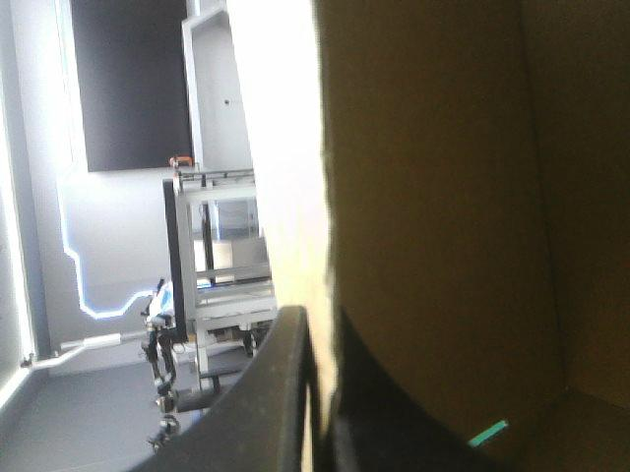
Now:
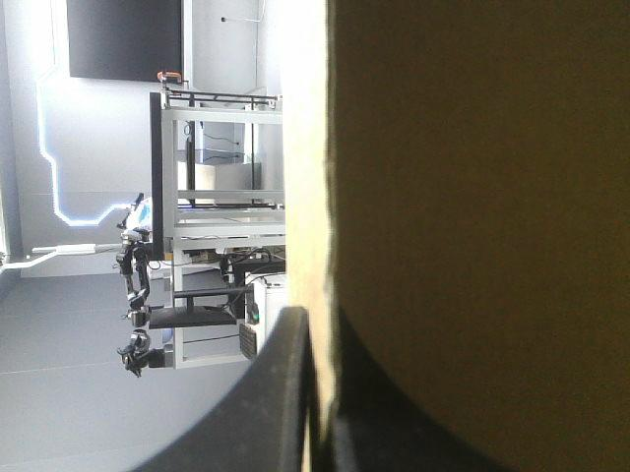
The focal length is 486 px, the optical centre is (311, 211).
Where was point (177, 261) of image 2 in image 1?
[201, 342]
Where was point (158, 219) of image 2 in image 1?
[180, 302]
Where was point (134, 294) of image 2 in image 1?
[160, 380]
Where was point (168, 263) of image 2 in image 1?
[192, 345]
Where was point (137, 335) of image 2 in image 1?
[166, 422]
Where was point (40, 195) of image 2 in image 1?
[66, 290]
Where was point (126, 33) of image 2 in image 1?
[138, 129]
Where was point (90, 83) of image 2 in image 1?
[106, 175]
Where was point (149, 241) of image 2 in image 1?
[172, 325]
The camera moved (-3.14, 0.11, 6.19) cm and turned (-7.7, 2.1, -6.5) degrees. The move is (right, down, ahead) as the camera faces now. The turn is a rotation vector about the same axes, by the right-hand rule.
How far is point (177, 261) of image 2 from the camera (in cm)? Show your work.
In image 1: (201, 342)
Lens distortion: small
Without the rotation = (201, 342) rotated by (7.7, -2.1, 6.5) degrees = (175, 261)
Shift in x = 175 - 177 = -2 px, too small to triangulate
Estimated depth ≈ 300.7 cm
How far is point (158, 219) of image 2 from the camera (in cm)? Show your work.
In image 1: (180, 302)
Lens distortion: small
Without the rotation = (180, 302) rotated by (7.7, -2.1, 6.5) degrees = (157, 220)
Shift in x = 157 - 158 = -1 px, too small to triangulate
Estimated depth ≈ 244.4 cm
